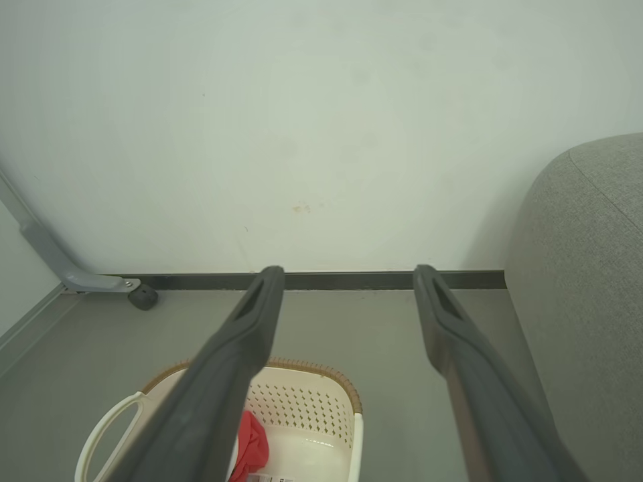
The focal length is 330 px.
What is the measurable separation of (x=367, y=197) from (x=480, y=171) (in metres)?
0.190

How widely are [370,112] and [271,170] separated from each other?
0.655 feet

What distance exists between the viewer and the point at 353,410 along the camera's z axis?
0.349 metres

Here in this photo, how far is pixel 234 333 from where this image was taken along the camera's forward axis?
0.280ft

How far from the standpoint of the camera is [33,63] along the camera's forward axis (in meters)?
0.598

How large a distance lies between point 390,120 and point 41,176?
722mm

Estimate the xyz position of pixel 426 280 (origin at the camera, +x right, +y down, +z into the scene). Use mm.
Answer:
(32, 12, 97)

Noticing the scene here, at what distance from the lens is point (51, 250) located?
825mm

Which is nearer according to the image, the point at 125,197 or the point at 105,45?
the point at 105,45

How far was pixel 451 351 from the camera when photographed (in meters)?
0.073

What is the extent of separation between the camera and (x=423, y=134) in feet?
1.639

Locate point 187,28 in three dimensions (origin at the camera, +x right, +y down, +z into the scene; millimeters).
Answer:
(-186, -297, 503)

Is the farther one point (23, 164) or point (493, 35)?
point (23, 164)

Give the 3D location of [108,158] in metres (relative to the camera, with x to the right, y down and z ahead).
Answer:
(-0.397, -0.154, 0.675)

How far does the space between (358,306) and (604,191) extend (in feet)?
1.525

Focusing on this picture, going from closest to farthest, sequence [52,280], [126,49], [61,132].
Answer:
1. [126,49]
2. [61,132]
3. [52,280]

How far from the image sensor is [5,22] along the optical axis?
56.5 centimetres

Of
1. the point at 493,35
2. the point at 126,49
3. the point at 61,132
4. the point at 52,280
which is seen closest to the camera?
the point at 493,35

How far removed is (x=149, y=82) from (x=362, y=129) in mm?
342

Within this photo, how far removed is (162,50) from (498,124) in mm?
504

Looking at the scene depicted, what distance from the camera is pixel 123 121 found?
24.43 inches

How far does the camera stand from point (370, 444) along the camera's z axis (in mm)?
453
